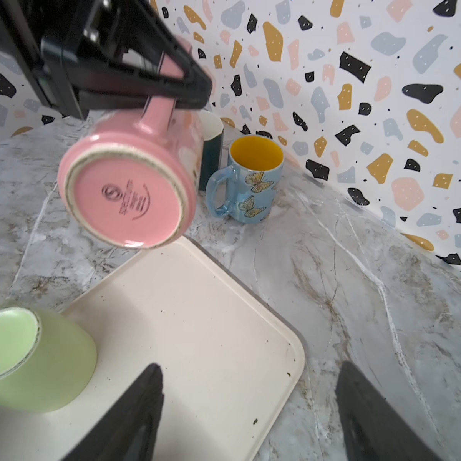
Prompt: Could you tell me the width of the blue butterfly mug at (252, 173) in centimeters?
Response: 8.7 centimetres

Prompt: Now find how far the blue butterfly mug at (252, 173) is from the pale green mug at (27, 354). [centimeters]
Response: 29.4 centimetres

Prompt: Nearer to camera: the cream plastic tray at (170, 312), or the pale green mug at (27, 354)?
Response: the pale green mug

